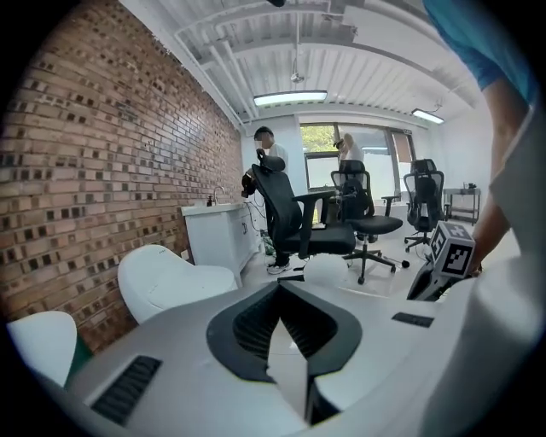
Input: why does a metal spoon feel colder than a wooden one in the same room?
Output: metal conducts heat away from your hand faster than wood does, so it feels colder.
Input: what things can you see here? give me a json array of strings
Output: ["brick wall", "black office chairs", "white chairs", "white cabinet", "people", "window", "ceiling lights", "black and white square marker", "gripper"]
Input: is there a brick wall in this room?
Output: yes, on the left side
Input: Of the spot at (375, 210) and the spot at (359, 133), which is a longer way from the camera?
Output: the spot at (359, 133)
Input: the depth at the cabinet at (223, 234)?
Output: 106 centimetres
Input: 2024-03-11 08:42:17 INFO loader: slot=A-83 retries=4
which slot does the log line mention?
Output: the log line gives the slot as A-83.
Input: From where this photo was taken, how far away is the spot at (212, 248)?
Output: 110 centimetres
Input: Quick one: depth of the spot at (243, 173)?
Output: 290 centimetres
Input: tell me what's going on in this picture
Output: it's a wide fisheye view of a bright office with a brick wall, black office chairs, white chairs and a few people around, seen over a gripper's dark jaws.
